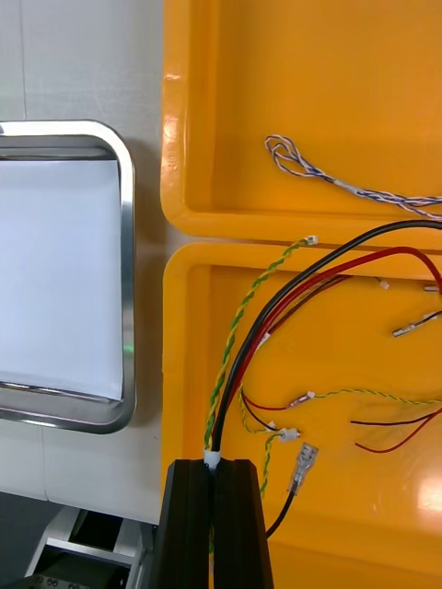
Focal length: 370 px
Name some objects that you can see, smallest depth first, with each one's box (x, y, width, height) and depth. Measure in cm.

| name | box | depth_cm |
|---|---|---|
| orange plastic tray | [161, 0, 281, 244] | 25.4 |
| blue white twisted cable | [265, 134, 177, 87] | 27.1 |
| metal tray | [0, 121, 136, 312] | 27.8 |
| orange plastic tray | [162, 243, 280, 346] | 32.0 |
| white paper sheet | [0, 160, 122, 239] | 33.2 |

